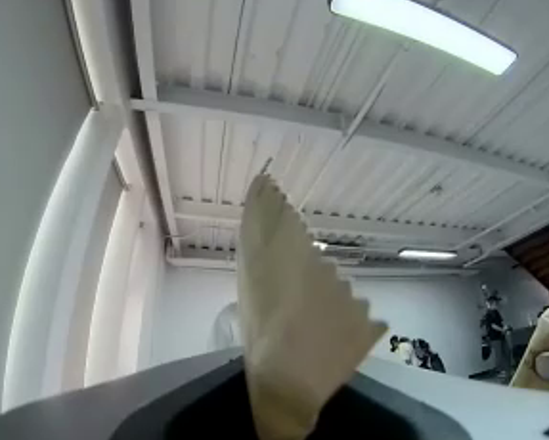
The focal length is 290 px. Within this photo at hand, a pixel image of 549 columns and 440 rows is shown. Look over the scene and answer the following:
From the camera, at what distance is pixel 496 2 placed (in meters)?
1.247

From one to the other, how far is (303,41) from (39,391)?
7.852 feet

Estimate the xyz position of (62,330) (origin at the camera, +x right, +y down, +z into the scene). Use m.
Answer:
(-1.056, 0.559, 1.226)

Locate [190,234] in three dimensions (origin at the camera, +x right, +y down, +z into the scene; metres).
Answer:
(-1.319, 0.231, 4.450)

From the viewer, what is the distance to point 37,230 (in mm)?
1281

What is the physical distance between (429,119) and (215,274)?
3938 millimetres

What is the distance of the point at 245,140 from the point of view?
8.486ft

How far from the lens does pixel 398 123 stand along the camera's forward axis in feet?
7.665

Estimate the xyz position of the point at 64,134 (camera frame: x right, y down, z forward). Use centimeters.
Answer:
(-120.1, -47.0, 140.4)

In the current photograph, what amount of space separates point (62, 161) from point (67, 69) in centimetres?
51.5

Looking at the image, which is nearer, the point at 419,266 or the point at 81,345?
the point at 81,345

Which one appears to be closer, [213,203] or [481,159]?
[481,159]

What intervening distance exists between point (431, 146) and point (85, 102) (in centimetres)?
276.1

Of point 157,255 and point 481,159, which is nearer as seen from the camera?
point 481,159

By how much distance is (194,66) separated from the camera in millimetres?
1848

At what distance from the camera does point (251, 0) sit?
1.426 meters

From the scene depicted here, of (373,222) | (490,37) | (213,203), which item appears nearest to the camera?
(490,37)

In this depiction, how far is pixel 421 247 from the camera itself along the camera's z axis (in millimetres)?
4670

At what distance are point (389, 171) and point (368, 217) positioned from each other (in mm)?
1170

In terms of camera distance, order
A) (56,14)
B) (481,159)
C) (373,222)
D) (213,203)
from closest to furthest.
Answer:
(56,14), (481,159), (213,203), (373,222)

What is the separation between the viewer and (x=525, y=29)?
1360 millimetres

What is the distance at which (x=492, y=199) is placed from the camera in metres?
3.542

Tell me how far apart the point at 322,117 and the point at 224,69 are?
0.836 m
